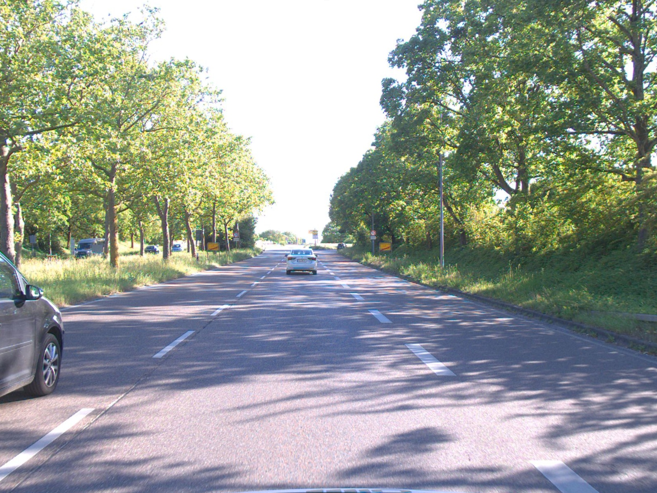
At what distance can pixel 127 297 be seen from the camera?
2151cm

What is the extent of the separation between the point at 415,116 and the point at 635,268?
50.6 ft

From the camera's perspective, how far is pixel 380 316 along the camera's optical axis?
16.0 meters

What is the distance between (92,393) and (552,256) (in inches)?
860

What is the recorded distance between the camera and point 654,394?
24.7ft

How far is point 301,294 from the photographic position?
2362cm

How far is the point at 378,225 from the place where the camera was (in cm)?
7210

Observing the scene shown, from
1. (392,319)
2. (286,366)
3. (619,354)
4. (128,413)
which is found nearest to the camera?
(128,413)

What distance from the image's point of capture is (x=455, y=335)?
12.8 m

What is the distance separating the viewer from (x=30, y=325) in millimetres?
6324

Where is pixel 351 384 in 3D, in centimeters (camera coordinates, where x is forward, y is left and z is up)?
(792, -27, -157)

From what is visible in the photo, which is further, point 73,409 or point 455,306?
point 455,306

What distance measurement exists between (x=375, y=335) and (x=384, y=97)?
18.5 metres

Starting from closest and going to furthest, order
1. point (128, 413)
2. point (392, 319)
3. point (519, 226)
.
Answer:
point (128, 413) → point (392, 319) → point (519, 226)

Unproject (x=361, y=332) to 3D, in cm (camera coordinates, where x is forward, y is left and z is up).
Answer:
(1283, -63, -159)

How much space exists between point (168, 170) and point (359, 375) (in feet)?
99.2

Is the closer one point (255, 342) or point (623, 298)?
point (255, 342)

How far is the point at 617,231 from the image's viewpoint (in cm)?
2174

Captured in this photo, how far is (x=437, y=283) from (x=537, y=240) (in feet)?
14.7

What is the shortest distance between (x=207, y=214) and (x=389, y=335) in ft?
207

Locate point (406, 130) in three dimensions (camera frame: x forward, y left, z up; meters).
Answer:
(31.14, -3.64, 5.21)

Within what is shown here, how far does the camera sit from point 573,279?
2223cm

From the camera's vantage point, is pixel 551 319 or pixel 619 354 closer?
pixel 619 354
